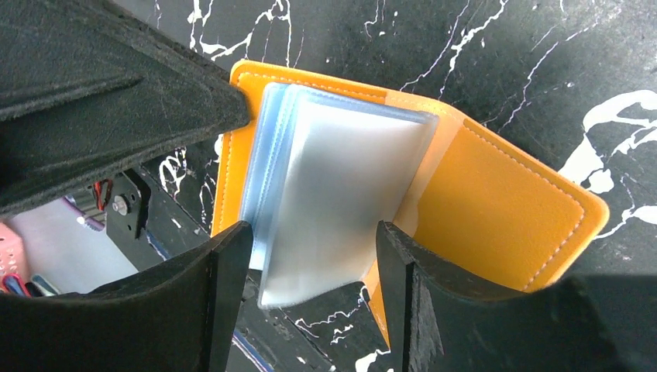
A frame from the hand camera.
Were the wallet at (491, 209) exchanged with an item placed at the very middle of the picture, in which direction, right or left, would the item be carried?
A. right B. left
A
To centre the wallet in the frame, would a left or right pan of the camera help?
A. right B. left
A
